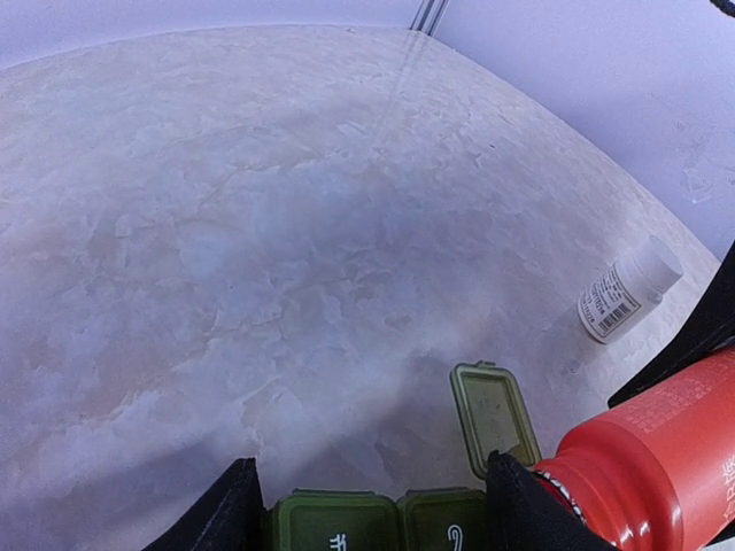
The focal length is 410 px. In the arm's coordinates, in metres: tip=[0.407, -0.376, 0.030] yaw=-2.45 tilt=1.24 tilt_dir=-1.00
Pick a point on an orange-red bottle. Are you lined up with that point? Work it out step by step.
Orange-red bottle: at (647, 470)
Going straight down, the gripper lands at: (349, 494)
Gap right in the image ≈ 0.044 m
Gap up in the image ≈ -0.014 m (measured in the arm's xy plane; from this camera angle, the point appears above the landing spot)
Image right, in the arm's axes = (cos(yaw), sin(yaw)) = (cos(-2.45), sin(-2.45)) = (-0.770, -0.638)
Image up, in the arm's axes = (-sin(yaw), cos(yaw)) = (0.638, -0.770)
Move = gap right × image right + gap up × image up = 0.044 × (-0.770, -0.638) + (-0.014) × (0.638, -0.770) = (-0.043, -0.017) m
Goal = tip + move = (0.407, -0.376) + (-0.043, -0.017) = (0.364, -0.393) m
Length of the move = √((-0.043)² + (-0.017)²) = 0.046 m
Lined up (within 0.02 m)? 0.046 ≥ 0.02, so no
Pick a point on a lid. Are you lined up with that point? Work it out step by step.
Lid: at (490, 408)
Going straight down, the gripper lands at: (349, 494)
Gap right in the image ≈ 0.042 m
Gap up in the image ≈ 0.026 m
Image right, in the arm's axes = (cos(yaw), sin(yaw)) = (cos(-2.45), sin(-2.45)) = (-0.770, -0.638)
Image up, in the arm's axes = (-sin(yaw), cos(yaw)) = (0.638, -0.770)
Move = gap right × image right + gap up × image up = 0.042 × (-0.770, -0.638) + 0.026 × (0.638, -0.770) = (-0.016, -0.047) m
Goal = tip + move = (0.407, -0.376) + (-0.016, -0.047) = (0.391, -0.423) m
Length of the move = √((-0.016)² + (-0.047)²) = 0.050 m
Lined up (within 0.02 m)? 0.050 ≥ 0.02, so no
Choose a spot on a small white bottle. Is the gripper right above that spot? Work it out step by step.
Small white bottle: at (632, 287)
Going straight down, the gripper lands at: (349, 494)
Gap right in the image ≈ 0.133 m
Gap up in the image ≈ 0.087 m
Image right, in the arm's axes = (cos(yaw), sin(yaw)) = (cos(-2.45), sin(-2.45)) = (-0.770, -0.638)
Image up, in the arm's axes = (-sin(yaw), cos(yaw)) = (0.638, -0.770)
Move = gap right × image right + gap up × image up = 0.133 × (-0.770, -0.638) + 0.087 × (0.638, -0.770) = (-0.047, -0.152) m
Goal = tip + move = (0.407, -0.376) + (-0.047, -0.152) = (0.360, -0.528) m
Length of the move = √((-0.047)² + (-0.152)²) = 0.159 m
Lined up (within 0.02 m)? 0.159 ≥ 0.02, so no
